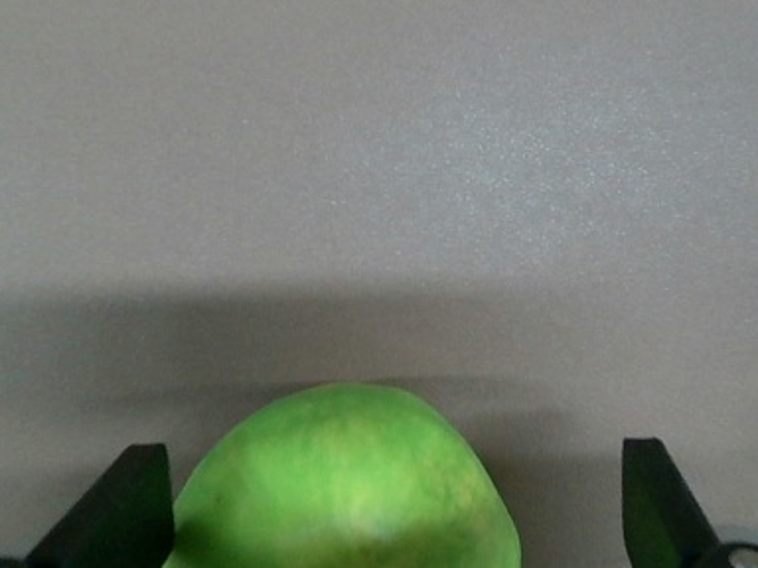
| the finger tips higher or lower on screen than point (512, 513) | Higher. |
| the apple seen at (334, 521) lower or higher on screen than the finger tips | Lower. |
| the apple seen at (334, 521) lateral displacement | Left 1.1 centimeters. |
